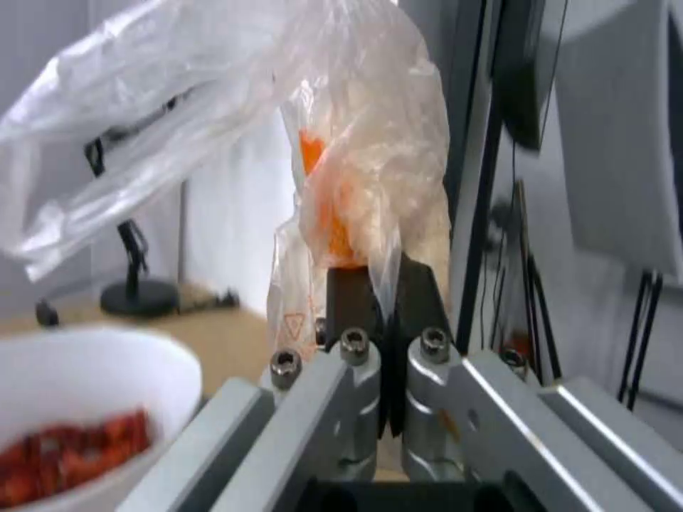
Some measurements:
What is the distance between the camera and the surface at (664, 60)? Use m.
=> ~1.007 m.
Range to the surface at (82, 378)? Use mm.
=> ~374 mm.
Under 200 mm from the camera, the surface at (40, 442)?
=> No.
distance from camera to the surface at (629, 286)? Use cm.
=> ~216.8 cm.
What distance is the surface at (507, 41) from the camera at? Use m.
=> ~0.522 m.
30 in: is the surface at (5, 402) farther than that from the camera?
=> No.
